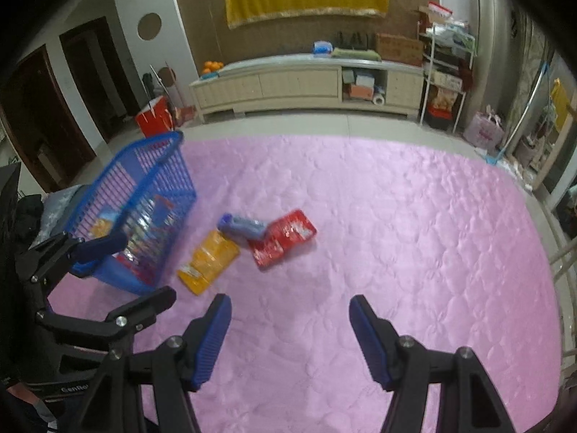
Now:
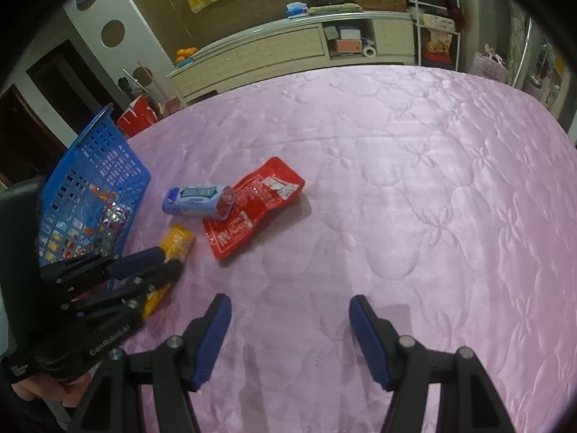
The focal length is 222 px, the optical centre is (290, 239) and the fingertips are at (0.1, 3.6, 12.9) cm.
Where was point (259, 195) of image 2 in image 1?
[288, 233]
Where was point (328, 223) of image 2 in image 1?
[327, 256]
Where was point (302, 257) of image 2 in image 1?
[311, 272]
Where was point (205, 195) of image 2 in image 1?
[254, 226]
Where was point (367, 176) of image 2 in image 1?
[352, 232]
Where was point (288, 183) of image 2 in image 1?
[306, 229]
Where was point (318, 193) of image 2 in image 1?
[323, 238]
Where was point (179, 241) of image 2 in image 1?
[225, 248]
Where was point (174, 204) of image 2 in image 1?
[227, 225]
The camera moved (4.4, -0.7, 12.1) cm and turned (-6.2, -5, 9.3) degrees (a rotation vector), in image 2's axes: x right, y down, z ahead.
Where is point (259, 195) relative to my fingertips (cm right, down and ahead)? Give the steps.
Match in image 1: (288, 233)
Lens distortion: small
Corrected for the turn = (288, 233) rotated by (6.2, 5, -9.3) degrees = (304, 208)
Disparity in x = 304 − 259 = 45 px
Pixels from centre = 304 − 290 = 14 px
Depth = (focal length × move right − pixels from centre × move ahead) / disparity = (222 × 4.4 − 14 × 12.1) / 45 = (976.8 − 169.4) / 45 = 807.4 / 45 = 17.9 cm
Right of the camera = (x − centre x) × depth / focal length = (259 − 290) × 17.9 / 222 = -2.5 cm
Down from the camera = (y − centre y) × depth / focal length = (195 − 239) × 17.9 / 222 = -3.5 cm
Offset = (right, down, depth) − fingertips = (-2.5, -3.5, 17.9) − (0.1, 3.6, 12.9) = (-2.6, -7.1, 5.0) cm
Between the fingers? no
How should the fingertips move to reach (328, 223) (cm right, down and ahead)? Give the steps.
Match in image 1: (327, 256)
Lens distortion: too large to triangulate
Depth by eye ≈ 15.3 cm
Right of the camera = (x − centre x) × depth / focal length = (328 − 290) × 15.3 / 222 = 2.6 cm
Down from the camera = (y − centre y) × depth / focal length = (223 − 239) × 15.3 / 222 = -1.1 cm
Offset = (right, down, depth) − fingertips = (2.6, -1.1, 15.3) − (0.1, 3.6, 12.9) = (2.5, -4.7, 2.4) cm
Between the fingers? no
